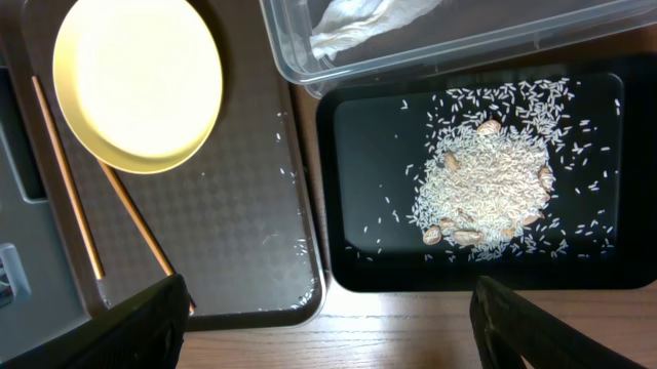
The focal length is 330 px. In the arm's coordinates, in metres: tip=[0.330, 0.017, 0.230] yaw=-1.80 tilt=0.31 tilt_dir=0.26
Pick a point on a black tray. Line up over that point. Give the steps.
Black tray: pixel (365, 157)
Where the gripper would land: (363, 182)
Gap right in the image ≈ 0.002 m
Gap up in the image ≈ 0.025 m
Image right, in the arm's axes = (cos(yaw), sin(yaw)) = (cos(-1.80), sin(-1.80)) = (-0.227, -0.974)
Image up, in the arm's axes = (-sin(yaw), cos(yaw)) = (0.974, -0.227)
Move = gap right · image right + gap up · image up = 0.002 · (-0.227, -0.974) + 0.025 · (0.974, -0.227) = (0.024, -0.008) m
New position = tip + move = (0.330, 0.017) + (0.024, -0.008) = (0.354, 0.009) m
Length of the move = √(0.024² + (-0.008)²) = 0.025 m
Already lined up (within 0.02 m)? 0.025 ≥ 0.02, so no
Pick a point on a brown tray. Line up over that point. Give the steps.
Brown tray: pixel (224, 209)
Where the gripper would land: (363, 182)
Gap right in the image ≈ -0.148 m
Gap up in the image ≈ -0.035 m
Image right, in the arm's axes = (cos(yaw), sin(yaw)) = (cos(-1.80), sin(-1.80)) = (-0.227, -0.974)
Image up, in the arm's axes = (-sin(yaw), cos(yaw)) = (0.974, -0.227)
Move = gap right · image right + gap up · image up = -0.148 · (-0.227, -0.974) + (-0.035) · (0.974, -0.227) = (0.000, 0.152) m
New position = tip + move = (0.330, 0.017) + (0.000, 0.152) = (0.330, 0.169) m
Length of the move = √(0.000² + 0.152²) = 0.152 m
Already lined up (within 0.02 m)? 0.152 ≥ 0.02, so no
